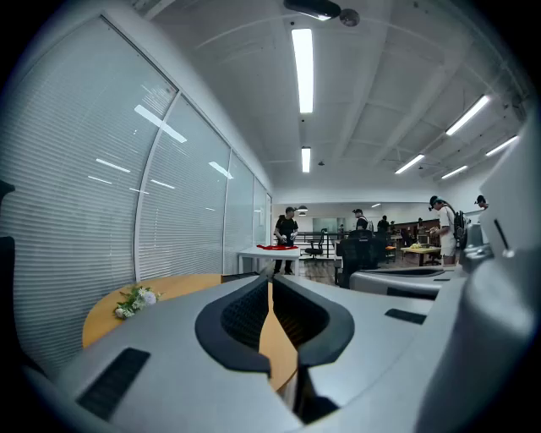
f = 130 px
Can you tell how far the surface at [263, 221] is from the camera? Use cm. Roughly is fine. 360cm or so.
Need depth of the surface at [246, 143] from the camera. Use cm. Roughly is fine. Estimated at 242cm.
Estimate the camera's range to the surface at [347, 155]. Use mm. That's 3840mm.
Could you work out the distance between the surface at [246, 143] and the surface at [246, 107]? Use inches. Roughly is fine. I'd say 30in.
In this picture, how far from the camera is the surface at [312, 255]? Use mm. The camera is 4212mm from the surface at [312, 255].
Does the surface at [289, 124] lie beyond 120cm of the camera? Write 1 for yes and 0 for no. 1
